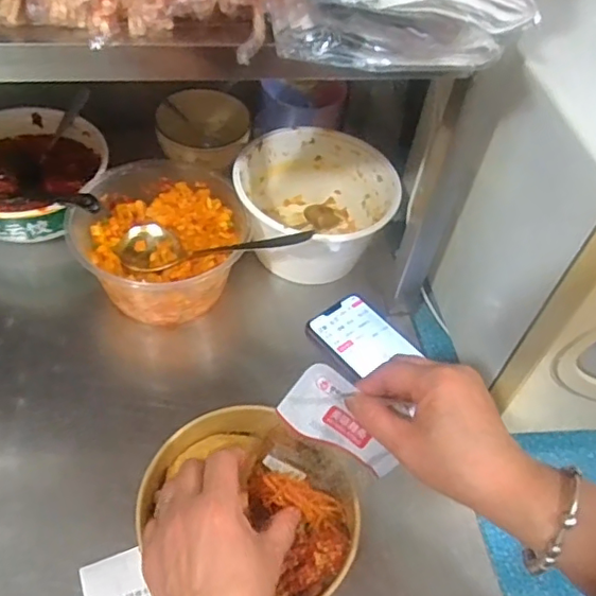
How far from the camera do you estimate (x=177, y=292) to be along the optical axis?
22.31 inches

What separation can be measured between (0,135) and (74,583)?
495mm

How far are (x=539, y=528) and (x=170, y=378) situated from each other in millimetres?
437

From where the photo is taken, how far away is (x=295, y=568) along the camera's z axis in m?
0.425

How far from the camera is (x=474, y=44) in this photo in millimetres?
382

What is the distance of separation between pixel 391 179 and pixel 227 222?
0.184 metres

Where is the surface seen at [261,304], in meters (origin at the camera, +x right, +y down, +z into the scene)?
(-0.041, 0.008, 0.680)

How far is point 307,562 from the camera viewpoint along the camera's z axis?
0.430 metres

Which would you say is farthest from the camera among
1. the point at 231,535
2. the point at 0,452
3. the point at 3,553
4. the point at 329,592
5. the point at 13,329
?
the point at 13,329

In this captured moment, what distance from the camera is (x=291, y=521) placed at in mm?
399

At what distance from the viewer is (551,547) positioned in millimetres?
315

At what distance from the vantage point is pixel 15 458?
512 millimetres

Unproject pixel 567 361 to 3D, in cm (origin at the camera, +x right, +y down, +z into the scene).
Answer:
(21.9, 5.1, 49.2)

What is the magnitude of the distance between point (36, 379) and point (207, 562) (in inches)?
11.87

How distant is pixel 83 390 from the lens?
562 mm

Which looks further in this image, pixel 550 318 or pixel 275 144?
pixel 275 144

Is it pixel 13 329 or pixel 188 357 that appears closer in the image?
pixel 13 329

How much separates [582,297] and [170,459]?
0.327 metres

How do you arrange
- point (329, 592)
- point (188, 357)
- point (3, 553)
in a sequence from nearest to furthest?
point (329, 592) < point (3, 553) < point (188, 357)

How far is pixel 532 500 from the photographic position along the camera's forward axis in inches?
12.66

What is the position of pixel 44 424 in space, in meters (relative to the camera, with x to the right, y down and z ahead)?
(-0.224, 0.112, 0.535)

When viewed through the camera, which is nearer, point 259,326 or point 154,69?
point 154,69

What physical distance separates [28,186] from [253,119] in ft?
0.886
